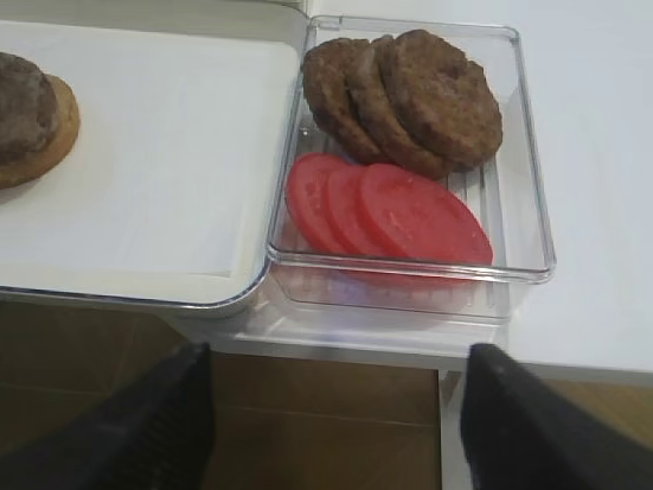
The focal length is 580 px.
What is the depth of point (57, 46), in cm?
41.8
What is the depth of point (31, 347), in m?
1.186
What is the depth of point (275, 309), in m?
0.303
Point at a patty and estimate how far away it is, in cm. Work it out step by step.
Position in the image: (442, 100)
Edge pixels: (386, 54), (500, 143)
Span in the image = √((500 − 386)² + (143 − 54)²) = 145 px
True span ≈ 8.8 cm
Distance from the camera = focal length × true span / span in the image = 580 × 8.8 / 145 = 35.2 cm
